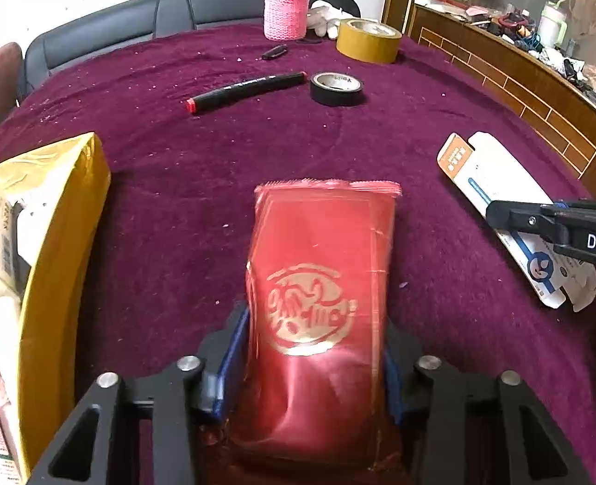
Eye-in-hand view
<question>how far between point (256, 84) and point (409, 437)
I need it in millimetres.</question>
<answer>Roughly 308mm in a straight line.</answer>
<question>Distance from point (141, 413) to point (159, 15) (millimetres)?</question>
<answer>They're about 1507mm apart.</answer>
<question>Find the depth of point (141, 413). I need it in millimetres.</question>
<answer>It's about 64mm away.</answer>
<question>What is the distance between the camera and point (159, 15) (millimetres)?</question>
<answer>I'd estimate 892mm.</answer>
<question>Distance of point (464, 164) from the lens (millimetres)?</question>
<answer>Depth: 175mm.</answer>
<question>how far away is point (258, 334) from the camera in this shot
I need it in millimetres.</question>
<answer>I'd estimate 101mm.</answer>
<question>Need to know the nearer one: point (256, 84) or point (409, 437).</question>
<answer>Point (409, 437) is nearer.</answer>
